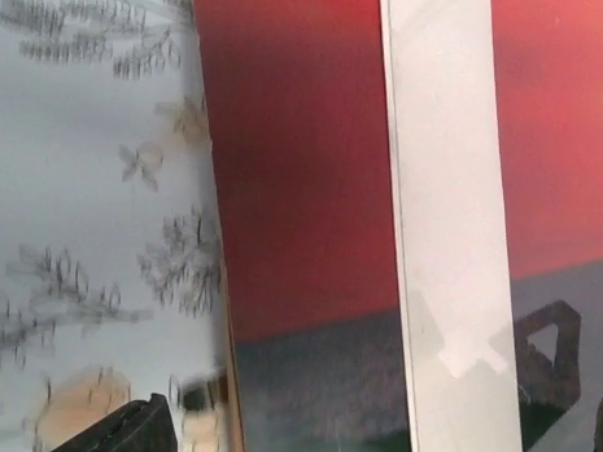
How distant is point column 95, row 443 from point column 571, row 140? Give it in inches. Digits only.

8.0

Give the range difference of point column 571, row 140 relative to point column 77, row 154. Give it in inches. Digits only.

3.4

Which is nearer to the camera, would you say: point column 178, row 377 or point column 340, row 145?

point column 178, row 377

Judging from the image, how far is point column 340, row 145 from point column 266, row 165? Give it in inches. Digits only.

0.9

